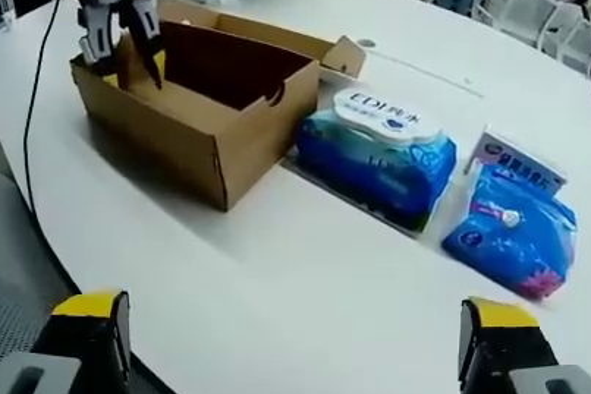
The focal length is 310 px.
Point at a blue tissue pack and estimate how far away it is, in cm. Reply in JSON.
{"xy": [367, 145], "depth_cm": 26.7}
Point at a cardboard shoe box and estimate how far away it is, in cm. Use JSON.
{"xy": [233, 100], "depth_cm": 39.6}
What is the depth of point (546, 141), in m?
0.386
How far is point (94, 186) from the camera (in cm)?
28.2
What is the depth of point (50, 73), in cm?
47.5
